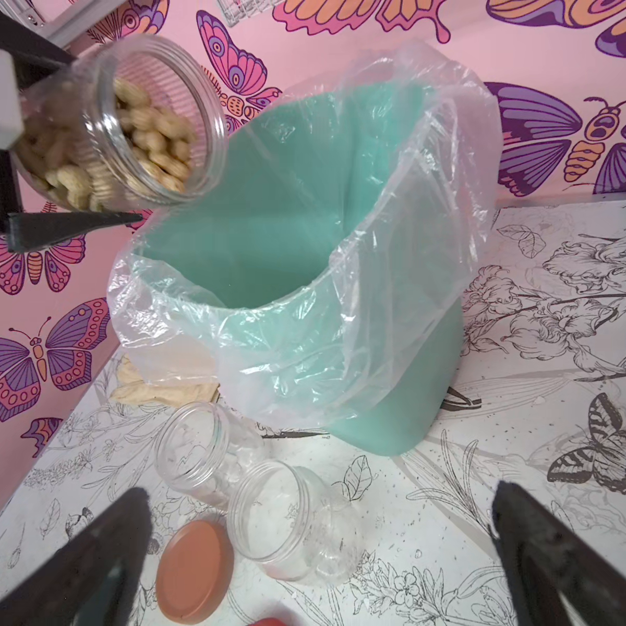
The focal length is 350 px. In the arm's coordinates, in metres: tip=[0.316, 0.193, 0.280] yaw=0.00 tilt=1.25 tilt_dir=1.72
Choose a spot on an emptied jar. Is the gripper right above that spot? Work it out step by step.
Emptied jar: at (209, 450)
Spot straight below the gripper: (462, 613)
Offset right in the image ≈ -0.187 m
Offset up in the image ≈ 0.107 m
Image right, in the arm's axes = (cos(yaw), sin(yaw)) = (cos(0.00), sin(0.00)) = (1.000, 0.000)
Image up, in the arm's axes = (-sin(yaw), cos(yaw)) = (0.000, 1.000)
Move = offset right × image right + offset up × image up = -0.187 × (1.000, 0.000) + 0.107 × (0.000, 1.000) = (-0.187, 0.107) m
Target = tip + move = (0.316, 0.193) + (-0.187, 0.107) = (0.129, 0.300) m
Length of the move = √((-0.187)² + 0.107²) = 0.215 m
Lined up (within 0.02 m)? 0.215 ≥ 0.02, so no
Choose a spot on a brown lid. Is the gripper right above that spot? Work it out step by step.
Brown lid: at (195, 564)
Spot straight below the gripper: (462, 613)
Offset right in the image ≈ -0.253 m
Offset up in the image ≈ 0.041 m
Image right, in the arm's axes = (cos(yaw), sin(yaw)) = (cos(0.00), sin(0.00)) = (1.000, 0.000)
Image up, in the arm's axes = (-sin(yaw), cos(yaw)) = (0.000, 1.000)
Move = offset right × image right + offset up × image up = -0.253 × (1.000, 0.000) + 0.041 × (0.000, 1.000) = (-0.253, 0.041) m
Target = tip + move = (0.316, 0.193) + (-0.253, 0.041) = (0.063, 0.234) m
Length of the move = √((-0.253)² + 0.041²) = 0.256 m
Lined up (within 0.02 m)? 0.256 ≥ 0.02, so no
